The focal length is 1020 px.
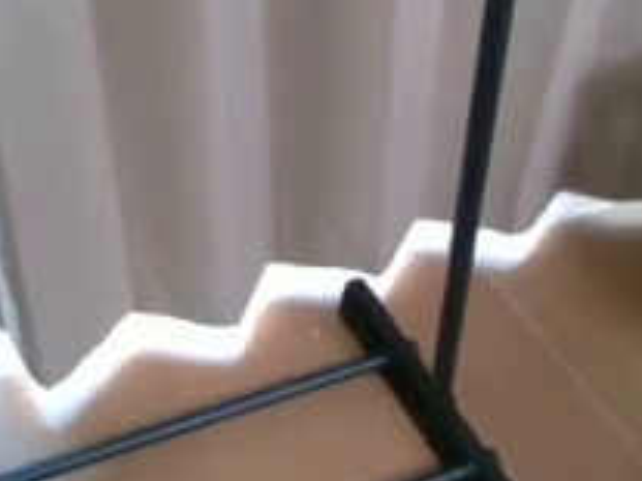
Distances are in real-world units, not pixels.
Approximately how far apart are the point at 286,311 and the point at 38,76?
0.453 meters

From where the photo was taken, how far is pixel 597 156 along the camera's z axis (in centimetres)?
128.5

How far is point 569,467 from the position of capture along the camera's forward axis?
104.6 cm

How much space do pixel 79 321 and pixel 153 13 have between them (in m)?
0.345

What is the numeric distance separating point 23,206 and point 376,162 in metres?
0.383

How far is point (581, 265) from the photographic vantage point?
4.244 ft

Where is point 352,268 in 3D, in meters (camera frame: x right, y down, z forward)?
(0.034, 0.033, 1.215)

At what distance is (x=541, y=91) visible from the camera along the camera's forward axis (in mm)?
1145

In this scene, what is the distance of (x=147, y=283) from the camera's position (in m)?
1.112

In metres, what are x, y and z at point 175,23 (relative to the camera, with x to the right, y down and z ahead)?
(-0.130, -0.191, 0.895)

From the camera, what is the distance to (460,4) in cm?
110.0

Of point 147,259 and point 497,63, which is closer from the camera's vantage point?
point 497,63

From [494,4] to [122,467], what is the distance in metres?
0.584

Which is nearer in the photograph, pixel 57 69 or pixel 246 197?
pixel 57 69

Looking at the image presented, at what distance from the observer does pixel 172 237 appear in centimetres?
106.1

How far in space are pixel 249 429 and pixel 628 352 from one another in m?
0.446

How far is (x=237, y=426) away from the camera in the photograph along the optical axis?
3.522 ft

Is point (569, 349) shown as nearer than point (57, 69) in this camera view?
No

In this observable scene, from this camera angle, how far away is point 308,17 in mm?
1000

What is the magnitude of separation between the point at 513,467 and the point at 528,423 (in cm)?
6.3

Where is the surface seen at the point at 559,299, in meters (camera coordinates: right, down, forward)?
(0.287, 0.072, 1.245)
